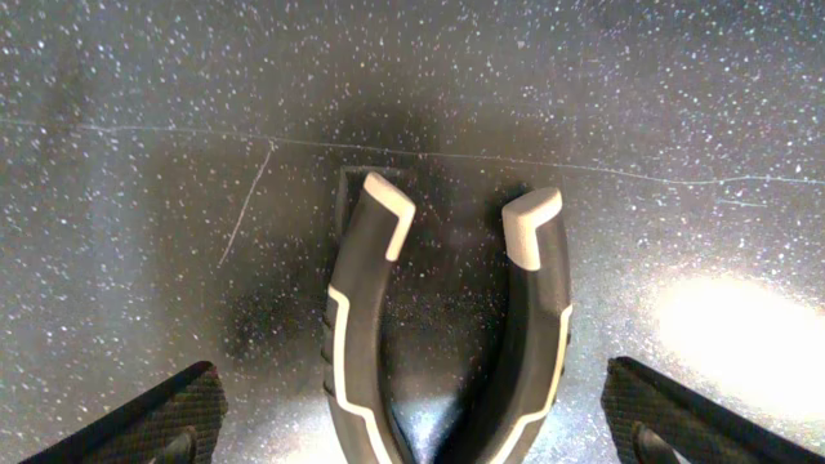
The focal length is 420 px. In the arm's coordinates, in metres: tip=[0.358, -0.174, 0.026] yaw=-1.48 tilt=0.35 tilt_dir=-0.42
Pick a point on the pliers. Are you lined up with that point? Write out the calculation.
Pliers: pixel (513, 401)
Going straight down, the gripper lands at: (399, 362)
Error right in the image ≈ 0.027 m
Error up in the image ≈ -0.005 m
Image right, in the arm's axes = (cos(yaw), sin(yaw)) = (cos(-1.48), sin(-1.48)) = (0.091, -0.996)
Image up, in the arm's axes = (-sin(yaw), cos(yaw)) = (0.996, 0.091)
Move = error right × image right + error up × image up = 0.027 × (0.091, -0.996) + (-0.005) × (0.996, 0.091) = (-0.003, -0.027) m
Target = tip + move = (0.358, -0.174) + (-0.003, -0.027) = (0.355, -0.201) m
Distance to move = √((-0.003)² + (-0.027)²) = 0.027 m
Lined up (within 0.02 m)? 0.027 ≥ 0.02, so no
